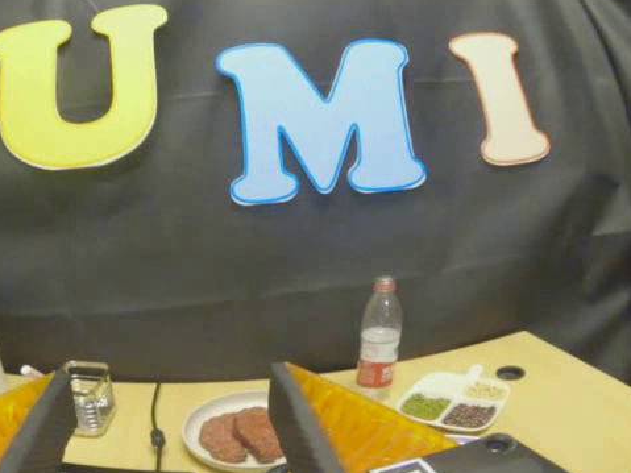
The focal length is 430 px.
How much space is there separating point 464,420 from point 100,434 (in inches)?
21.52

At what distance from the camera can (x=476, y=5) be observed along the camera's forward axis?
80.9 cm

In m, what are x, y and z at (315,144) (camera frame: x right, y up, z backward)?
(0.005, 0.184, -0.740)

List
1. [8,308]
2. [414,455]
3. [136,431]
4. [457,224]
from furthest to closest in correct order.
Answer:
[457,224] → [8,308] → [136,431] → [414,455]

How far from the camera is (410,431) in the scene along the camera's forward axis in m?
0.103

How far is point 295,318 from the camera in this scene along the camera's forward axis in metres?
0.776

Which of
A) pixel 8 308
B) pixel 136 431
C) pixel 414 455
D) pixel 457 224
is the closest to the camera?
pixel 414 455

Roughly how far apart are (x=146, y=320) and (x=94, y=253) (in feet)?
0.559

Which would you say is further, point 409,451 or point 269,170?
point 269,170

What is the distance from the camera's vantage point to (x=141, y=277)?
27.17 inches

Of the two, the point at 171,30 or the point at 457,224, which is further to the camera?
the point at 457,224

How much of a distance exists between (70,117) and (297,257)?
1.650 feet

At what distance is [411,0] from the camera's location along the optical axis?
76.8 cm

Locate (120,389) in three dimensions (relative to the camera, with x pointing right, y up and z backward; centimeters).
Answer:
(-33.4, -33.6, -67.9)

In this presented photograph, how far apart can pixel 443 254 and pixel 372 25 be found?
0.520 m

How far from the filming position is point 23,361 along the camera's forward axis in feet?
2.116

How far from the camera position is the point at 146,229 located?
0.681 meters

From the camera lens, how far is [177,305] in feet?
2.349

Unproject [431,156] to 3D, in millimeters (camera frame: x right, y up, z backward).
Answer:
(233, 164, -787)

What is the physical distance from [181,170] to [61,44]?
14.31 inches

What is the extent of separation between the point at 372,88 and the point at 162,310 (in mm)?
603

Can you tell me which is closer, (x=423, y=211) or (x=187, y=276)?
(x=187, y=276)

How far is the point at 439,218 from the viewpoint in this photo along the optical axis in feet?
2.631
